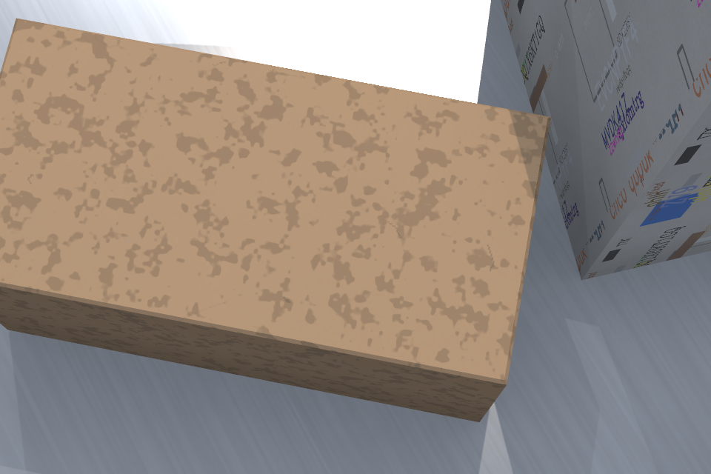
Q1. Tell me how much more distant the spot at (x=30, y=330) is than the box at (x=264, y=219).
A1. It's 49 mm farther away.

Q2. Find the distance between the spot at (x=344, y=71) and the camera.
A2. About 378 mm.

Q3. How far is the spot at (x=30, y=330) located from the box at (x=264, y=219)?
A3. It comes to 87 mm.

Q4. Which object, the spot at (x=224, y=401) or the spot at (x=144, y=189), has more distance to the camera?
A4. It's the spot at (x=224, y=401).

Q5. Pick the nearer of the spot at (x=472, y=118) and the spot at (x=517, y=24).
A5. Closer: the spot at (x=472, y=118)

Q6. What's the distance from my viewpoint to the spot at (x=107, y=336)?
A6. Depth: 334 mm.

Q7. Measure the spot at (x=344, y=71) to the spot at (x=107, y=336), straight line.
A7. My estimate is 105 mm.

